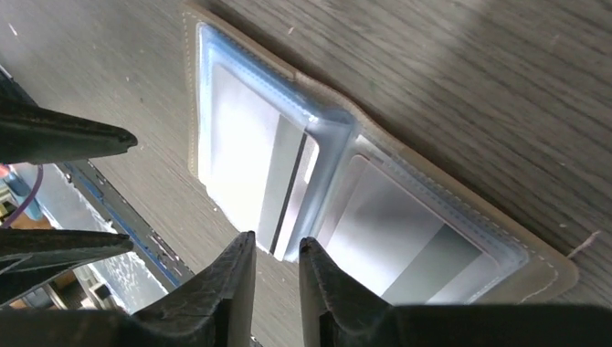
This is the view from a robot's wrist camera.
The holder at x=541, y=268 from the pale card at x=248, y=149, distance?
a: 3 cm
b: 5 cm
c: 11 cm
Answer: c: 11 cm
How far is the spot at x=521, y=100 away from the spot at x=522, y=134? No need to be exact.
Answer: 1 cm
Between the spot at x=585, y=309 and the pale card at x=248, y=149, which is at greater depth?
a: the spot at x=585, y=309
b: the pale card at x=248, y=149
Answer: b: the pale card at x=248, y=149
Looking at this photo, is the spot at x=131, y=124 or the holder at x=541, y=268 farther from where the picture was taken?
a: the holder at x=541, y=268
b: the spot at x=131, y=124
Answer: b: the spot at x=131, y=124
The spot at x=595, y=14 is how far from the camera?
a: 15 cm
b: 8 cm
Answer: b: 8 cm
